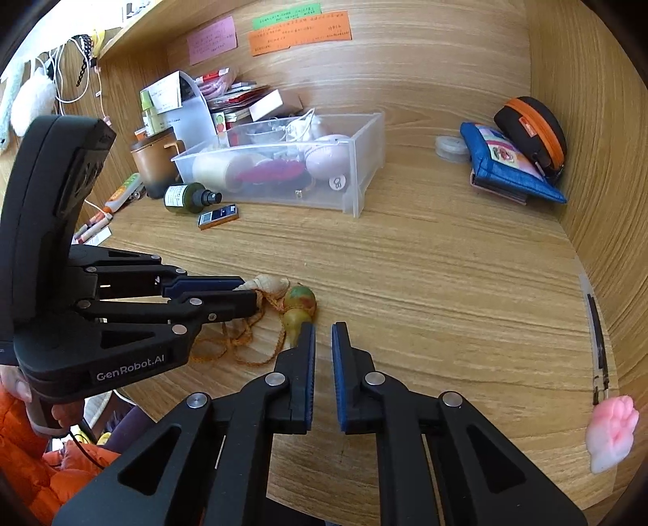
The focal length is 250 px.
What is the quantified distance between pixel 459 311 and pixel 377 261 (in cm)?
7.4

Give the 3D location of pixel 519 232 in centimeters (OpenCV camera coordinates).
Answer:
(20.6, -3.9, 19.7)

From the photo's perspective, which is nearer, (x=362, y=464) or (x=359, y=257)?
(x=362, y=464)

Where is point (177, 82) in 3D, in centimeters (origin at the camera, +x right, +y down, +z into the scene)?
(-23.1, -30.4, 27.1)

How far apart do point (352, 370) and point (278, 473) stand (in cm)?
7.0

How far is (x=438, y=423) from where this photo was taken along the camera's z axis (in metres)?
0.061

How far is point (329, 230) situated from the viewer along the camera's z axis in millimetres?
229

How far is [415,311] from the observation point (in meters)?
0.152

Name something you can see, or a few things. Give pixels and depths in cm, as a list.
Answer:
- gourd charm (300, 304): 15.2 cm
- seashell (269, 283): 16.9 cm

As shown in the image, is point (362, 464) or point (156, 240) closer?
point (362, 464)

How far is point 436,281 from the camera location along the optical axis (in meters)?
0.168

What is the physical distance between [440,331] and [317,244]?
0.409ft

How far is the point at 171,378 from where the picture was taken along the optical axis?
13.1 cm

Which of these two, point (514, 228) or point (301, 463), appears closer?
point (301, 463)

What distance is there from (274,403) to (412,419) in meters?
0.043

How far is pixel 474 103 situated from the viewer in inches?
11.61

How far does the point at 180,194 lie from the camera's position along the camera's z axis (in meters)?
0.269

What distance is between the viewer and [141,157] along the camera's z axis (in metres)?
0.312
